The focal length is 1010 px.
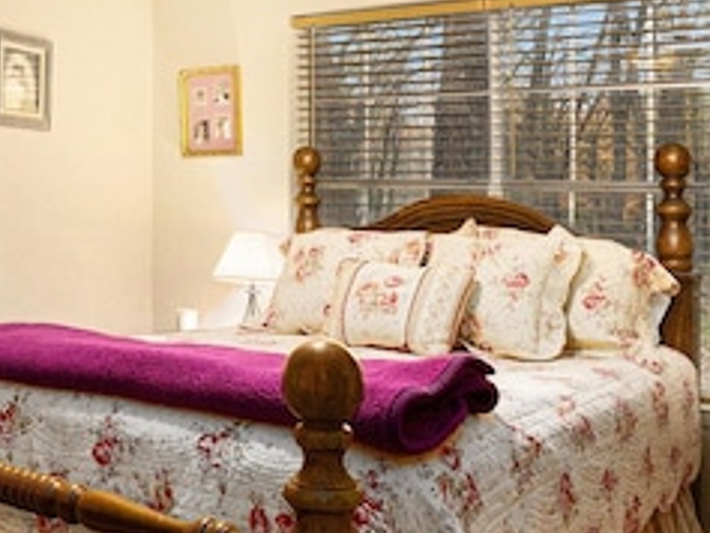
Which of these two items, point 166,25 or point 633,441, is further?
point 166,25

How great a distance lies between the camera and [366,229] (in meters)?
4.10

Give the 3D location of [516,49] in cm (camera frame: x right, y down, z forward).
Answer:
(61, -84, 392)

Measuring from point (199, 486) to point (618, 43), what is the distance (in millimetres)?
2564

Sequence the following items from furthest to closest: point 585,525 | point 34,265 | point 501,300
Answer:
point 34,265
point 501,300
point 585,525

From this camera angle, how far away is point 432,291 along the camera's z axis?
10.9 ft

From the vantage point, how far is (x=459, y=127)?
13.3ft

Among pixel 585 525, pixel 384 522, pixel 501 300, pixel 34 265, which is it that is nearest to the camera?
pixel 384 522

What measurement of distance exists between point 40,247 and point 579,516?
2.57 meters

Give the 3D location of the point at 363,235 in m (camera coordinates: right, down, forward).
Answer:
(0.02, -0.12, 3.85)

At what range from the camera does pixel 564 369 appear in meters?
2.96

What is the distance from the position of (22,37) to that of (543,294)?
228 cm

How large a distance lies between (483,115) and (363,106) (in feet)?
1.72

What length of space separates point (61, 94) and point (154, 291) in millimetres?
1074

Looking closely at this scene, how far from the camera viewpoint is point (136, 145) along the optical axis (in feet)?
15.2

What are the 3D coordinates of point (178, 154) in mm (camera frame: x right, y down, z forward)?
(-832, -527, 4644)

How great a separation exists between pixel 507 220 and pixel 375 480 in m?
2.21

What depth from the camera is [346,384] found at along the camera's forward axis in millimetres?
1561

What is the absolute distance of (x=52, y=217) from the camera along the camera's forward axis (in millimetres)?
4150

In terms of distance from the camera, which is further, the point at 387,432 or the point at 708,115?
the point at 708,115

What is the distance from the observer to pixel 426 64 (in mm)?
4095

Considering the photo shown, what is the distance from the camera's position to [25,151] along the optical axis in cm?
400

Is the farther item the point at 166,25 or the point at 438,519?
the point at 166,25
